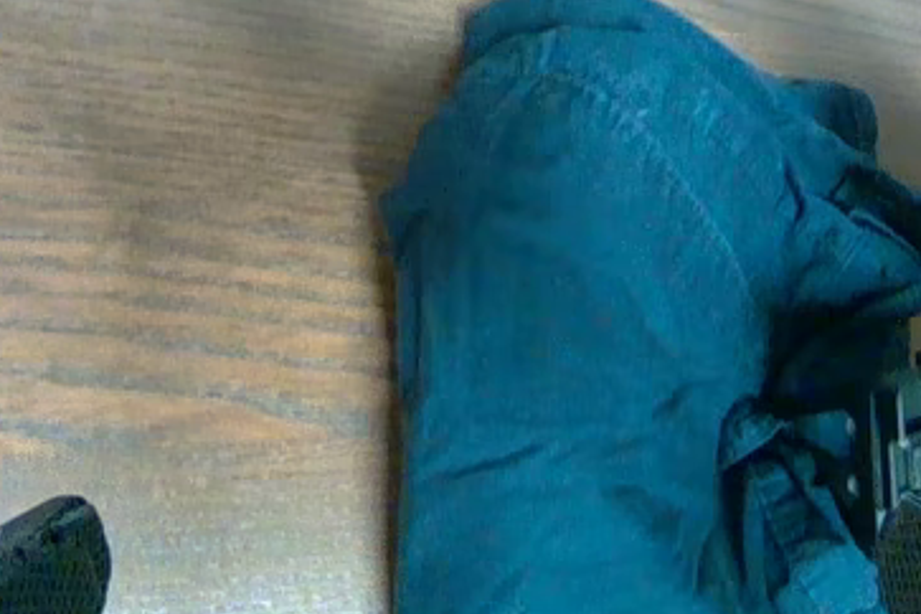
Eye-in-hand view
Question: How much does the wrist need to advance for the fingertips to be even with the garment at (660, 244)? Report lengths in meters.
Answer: 0.203

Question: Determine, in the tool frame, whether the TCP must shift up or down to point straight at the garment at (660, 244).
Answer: down

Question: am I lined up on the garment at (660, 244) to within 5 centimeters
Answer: No

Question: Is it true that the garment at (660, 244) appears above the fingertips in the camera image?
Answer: Yes

